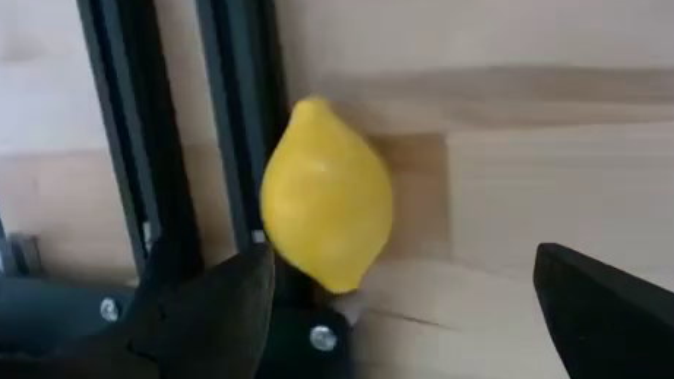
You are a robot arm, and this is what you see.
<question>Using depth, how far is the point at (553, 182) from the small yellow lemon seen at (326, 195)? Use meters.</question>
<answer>Around 0.074m.</answer>
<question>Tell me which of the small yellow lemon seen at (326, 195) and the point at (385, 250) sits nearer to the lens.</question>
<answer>The small yellow lemon seen at (326, 195).</answer>
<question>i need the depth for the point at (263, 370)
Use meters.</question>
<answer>Around 0.190m.</answer>
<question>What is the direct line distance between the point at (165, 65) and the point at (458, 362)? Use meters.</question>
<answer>Around 0.166m.</answer>
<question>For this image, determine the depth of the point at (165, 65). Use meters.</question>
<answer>Around 0.196m.</answer>
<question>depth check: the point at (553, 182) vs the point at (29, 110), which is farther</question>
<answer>The point at (29, 110).</answer>
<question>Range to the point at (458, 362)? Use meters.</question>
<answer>Around 0.180m.</answer>
